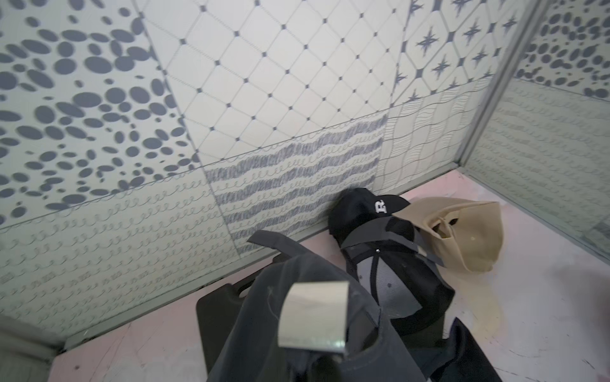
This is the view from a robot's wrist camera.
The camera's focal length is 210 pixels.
Judge whether pixel (513, 239) lies more than 9in away from the camera.

yes

Under 10in from the camera, pixel (305, 159)?

no

Please compute the straight-line distance between pixel (99, 175) and pixel (389, 149). [inches] No need to be exact. Just the number.

23

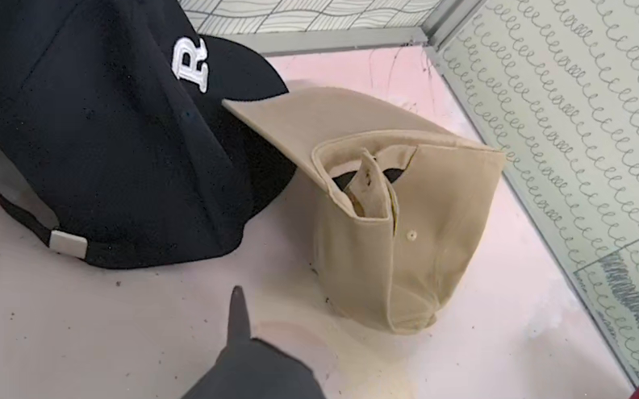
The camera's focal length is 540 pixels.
Judge whether pixel (332, 272) lies more than 22in away from the camera.

no

Under 30in from the camera, pixel (173, 100)?

yes

Please compute the straight-line distance between pixel (594, 14) and pixel (499, 384). [inches] No need to be exact. Just the number.

16

